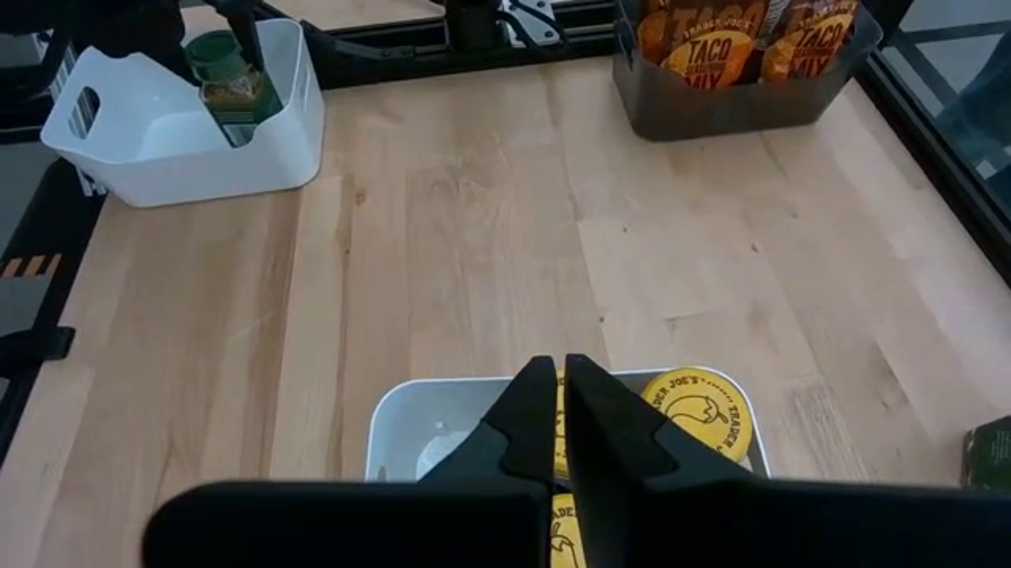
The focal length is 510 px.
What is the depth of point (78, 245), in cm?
44.0
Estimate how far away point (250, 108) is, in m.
0.394
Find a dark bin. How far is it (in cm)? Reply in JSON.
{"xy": [675, 111], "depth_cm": 43.7}
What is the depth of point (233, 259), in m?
0.423
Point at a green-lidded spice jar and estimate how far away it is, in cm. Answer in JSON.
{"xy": [240, 100], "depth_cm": 38.7}
